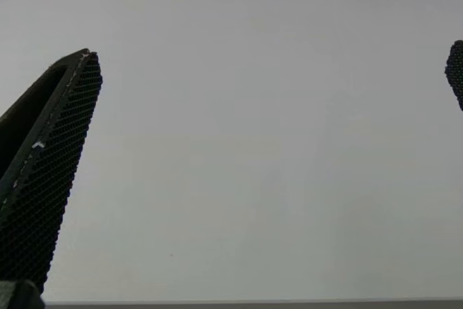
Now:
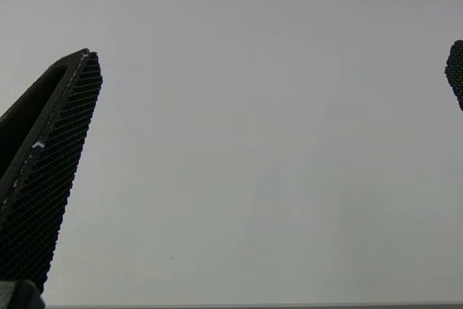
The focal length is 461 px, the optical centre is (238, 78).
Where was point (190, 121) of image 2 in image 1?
[190, 120]
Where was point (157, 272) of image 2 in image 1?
[158, 270]
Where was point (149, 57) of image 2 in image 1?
[150, 57]
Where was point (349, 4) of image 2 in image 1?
[348, 5]
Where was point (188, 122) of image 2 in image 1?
[189, 122]
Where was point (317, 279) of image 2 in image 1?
[316, 276]
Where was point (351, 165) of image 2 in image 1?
[350, 164]
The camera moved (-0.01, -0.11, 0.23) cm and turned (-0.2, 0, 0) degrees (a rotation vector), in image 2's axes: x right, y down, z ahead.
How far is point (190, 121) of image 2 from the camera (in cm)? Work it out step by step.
In image 1: (190, 120)
Lens distortion: small
With the camera's turn undone = (190, 120) rotated by (0.2, 0, 0) degrees = (190, 118)
Parallax in y = 118 - 121 = -3 px, too small to triangulate
Estimated depth ≈ 30.4 cm
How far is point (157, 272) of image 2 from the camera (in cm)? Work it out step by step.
In image 1: (158, 270)
Lens distortion: small
With the camera's turn undone = (158, 270) rotated by (0.2, 0, 0) degrees = (158, 268)
Parallax in y = 268 - 272 = -4 px, too small to triangulate
Estimated depth ≈ 22.1 cm
